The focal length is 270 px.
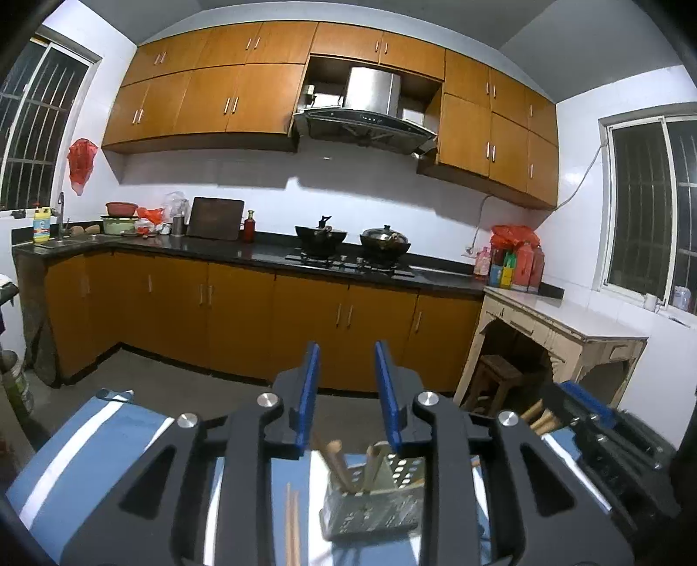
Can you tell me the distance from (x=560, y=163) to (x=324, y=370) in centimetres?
236.3

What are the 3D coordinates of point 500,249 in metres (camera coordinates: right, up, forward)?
(1.202, 0.273, 1.854)

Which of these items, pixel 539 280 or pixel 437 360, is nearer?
pixel 437 360

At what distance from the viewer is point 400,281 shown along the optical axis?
138.3 centimetres

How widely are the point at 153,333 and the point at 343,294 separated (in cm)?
123.2

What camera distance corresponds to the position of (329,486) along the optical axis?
0.726ft

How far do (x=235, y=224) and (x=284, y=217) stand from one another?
0.354 metres

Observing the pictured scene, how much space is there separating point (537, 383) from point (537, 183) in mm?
1415

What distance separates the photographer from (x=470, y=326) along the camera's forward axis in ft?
4.825

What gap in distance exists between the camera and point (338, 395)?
1.544 m

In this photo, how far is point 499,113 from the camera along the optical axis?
139.5 centimetres

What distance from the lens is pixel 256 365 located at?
1438 millimetres

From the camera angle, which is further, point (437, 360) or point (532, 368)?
point (437, 360)

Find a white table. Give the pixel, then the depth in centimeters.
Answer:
(562, 322), 77.0 centimeters

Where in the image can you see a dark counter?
[262,253]

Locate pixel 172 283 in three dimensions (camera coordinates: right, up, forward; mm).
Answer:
(-993, 6, 1287)

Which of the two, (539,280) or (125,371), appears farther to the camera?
(539,280)

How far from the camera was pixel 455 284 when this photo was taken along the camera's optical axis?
1.478 metres

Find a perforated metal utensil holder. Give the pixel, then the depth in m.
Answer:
(375, 505), 0.193 m

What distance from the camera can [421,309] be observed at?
1.427 metres

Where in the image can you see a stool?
(497, 379)
